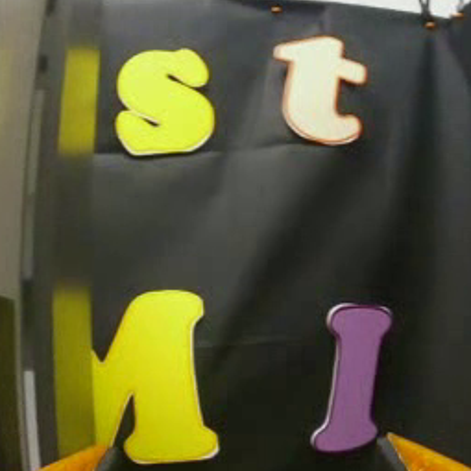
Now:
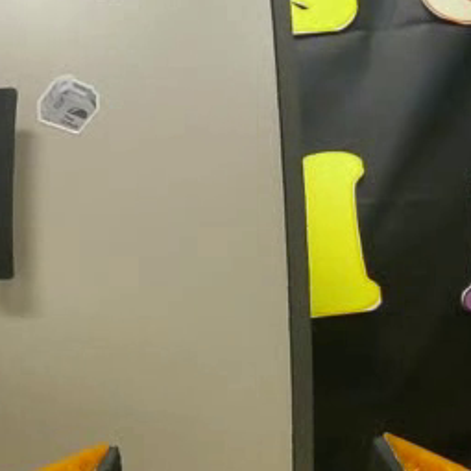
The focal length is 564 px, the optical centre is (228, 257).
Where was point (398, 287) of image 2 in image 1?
[237, 434]
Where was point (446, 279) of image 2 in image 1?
[292, 424]
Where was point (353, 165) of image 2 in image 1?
[192, 305]
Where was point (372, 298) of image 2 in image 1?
[208, 446]
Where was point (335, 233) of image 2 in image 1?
[168, 379]
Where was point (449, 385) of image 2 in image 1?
out of view
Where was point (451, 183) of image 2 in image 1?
[303, 322]
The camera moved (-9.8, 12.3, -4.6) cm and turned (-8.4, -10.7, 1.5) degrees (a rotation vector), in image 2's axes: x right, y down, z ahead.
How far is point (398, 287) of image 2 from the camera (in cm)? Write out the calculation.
Match in image 1: (237, 434)
Lens distortion: too large to triangulate
Estimated depth ≈ 84.2 cm
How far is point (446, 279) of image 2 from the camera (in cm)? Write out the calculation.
Match in image 1: (292, 424)
Lens distortion: too large to triangulate
Estimated depth ≈ 84.1 cm
